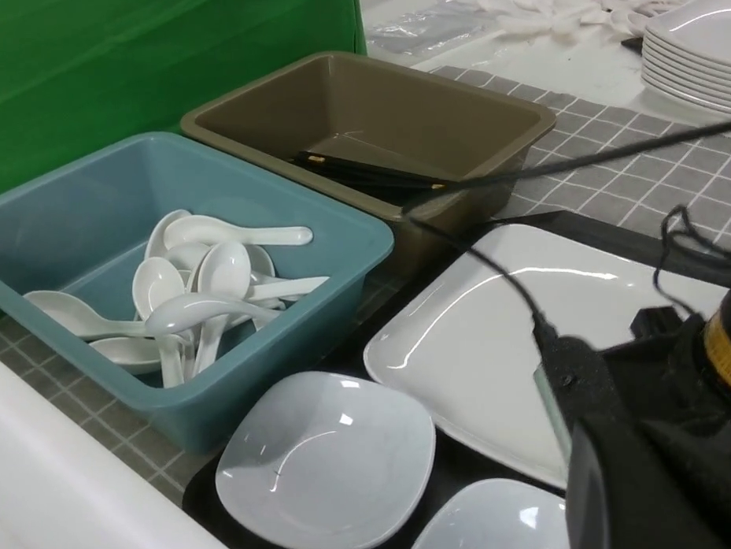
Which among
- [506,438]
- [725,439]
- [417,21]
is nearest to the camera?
[725,439]

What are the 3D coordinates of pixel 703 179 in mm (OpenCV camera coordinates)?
(342, -96, 725)

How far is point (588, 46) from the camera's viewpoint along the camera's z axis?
3.312 ft

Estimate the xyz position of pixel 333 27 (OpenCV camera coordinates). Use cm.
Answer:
(-3.8, -29.1, 84.2)

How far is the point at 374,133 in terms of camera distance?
82.2 centimetres

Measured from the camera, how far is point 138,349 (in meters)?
0.54

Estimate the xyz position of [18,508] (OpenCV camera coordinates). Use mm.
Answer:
(-192, 129, 393)

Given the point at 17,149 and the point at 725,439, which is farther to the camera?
the point at 17,149

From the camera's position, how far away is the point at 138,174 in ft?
2.21

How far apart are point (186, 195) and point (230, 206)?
5.9 cm

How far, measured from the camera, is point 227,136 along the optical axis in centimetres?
73.3

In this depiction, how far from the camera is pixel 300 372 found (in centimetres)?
52.3

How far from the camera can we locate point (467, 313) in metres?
0.57

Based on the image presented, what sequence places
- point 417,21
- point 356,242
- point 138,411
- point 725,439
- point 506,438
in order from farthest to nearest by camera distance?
point 417,21 > point 356,242 > point 506,438 > point 138,411 > point 725,439

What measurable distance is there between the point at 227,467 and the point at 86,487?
162 mm

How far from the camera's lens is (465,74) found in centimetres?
97.1

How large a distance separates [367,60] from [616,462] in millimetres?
751

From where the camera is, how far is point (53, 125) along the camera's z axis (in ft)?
2.02

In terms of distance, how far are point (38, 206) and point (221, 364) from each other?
0.28m

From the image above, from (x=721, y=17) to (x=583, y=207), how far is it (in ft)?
1.38

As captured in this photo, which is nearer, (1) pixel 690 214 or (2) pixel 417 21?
(1) pixel 690 214

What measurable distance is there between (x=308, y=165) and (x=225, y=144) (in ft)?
0.46
